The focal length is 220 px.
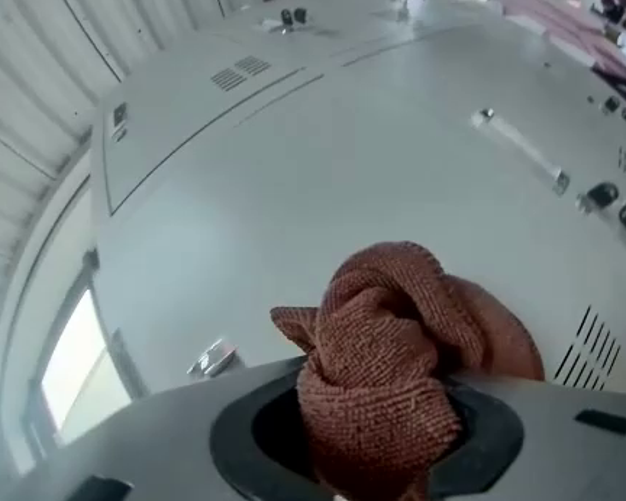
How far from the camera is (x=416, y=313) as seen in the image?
0.248 ft

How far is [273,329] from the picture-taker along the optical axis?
0.123m

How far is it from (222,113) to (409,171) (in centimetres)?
19.0

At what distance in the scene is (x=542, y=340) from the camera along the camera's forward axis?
0.275 ft

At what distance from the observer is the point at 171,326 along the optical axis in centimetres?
13.8

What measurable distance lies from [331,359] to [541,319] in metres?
0.137

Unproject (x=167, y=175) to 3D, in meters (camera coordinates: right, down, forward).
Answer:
(-0.135, -0.066, 0.184)

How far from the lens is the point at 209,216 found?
0.158 meters

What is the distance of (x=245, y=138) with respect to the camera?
17.8 cm

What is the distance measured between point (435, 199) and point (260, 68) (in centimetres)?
25.5

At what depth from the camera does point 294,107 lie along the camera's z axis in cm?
18.1

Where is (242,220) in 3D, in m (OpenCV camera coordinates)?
(-0.048, -0.020, 0.150)

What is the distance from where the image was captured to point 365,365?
63 millimetres

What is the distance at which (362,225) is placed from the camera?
5.19 inches

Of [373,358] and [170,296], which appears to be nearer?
[373,358]

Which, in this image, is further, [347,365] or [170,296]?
[170,296]

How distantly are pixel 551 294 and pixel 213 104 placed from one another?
0.345m

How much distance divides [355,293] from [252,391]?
51 mm

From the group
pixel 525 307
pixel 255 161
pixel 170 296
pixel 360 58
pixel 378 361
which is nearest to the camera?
pixel 378 361

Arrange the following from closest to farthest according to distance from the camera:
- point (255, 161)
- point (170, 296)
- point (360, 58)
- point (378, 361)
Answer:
point (378, 361) → point (170, 296) → point (255, 161) → point (360, 58)

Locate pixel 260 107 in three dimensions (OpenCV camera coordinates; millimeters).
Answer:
(-55, -135, 190)

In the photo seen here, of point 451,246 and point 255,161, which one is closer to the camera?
point 451,246

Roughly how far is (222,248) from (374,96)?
7.17 inches
